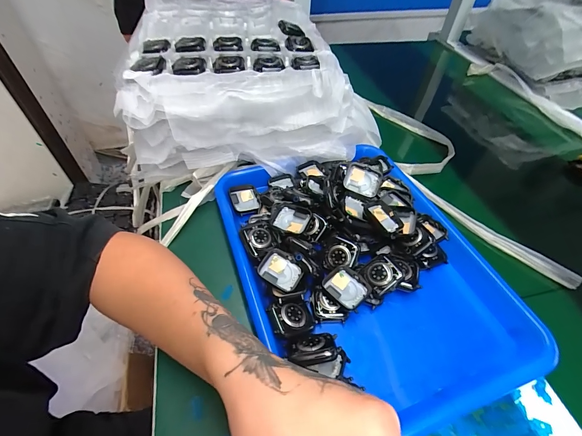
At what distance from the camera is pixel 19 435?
0.25 meters

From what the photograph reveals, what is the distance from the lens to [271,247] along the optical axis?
0.32 meters

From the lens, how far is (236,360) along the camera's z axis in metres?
0.18

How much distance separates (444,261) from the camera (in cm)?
34.2

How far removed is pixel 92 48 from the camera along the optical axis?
1213mm

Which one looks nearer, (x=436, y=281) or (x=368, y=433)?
(x=368, y=433)

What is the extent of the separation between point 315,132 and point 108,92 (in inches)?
53.33

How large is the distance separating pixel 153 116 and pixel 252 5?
12.73 inches

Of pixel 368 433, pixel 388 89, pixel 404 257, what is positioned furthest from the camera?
pixel 388 89

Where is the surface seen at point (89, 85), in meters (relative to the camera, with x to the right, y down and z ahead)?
(-0.905, -0.595, 1.347)

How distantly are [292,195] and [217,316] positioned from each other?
0.18m

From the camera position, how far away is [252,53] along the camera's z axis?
15.56 inches

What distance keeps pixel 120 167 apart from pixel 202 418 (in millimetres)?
1567

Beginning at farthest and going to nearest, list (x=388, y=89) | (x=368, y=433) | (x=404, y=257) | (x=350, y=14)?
(x=350, y=14), (x=388, y=89), (x=404, y=257), (x=368, y=433)

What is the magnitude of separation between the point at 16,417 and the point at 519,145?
3.190 feet

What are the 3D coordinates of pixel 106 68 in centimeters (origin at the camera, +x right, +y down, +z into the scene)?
(-78.0, -63.3, 127.1)

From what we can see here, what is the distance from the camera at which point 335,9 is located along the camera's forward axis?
126.1 centimetres

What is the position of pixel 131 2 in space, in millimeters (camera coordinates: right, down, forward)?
(-467, -634, 881)

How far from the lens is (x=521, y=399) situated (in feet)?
0.86

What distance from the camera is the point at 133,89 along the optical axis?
35.4cm

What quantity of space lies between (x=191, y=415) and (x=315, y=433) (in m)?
0.15

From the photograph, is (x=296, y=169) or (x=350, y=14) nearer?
(x=296, y=169)
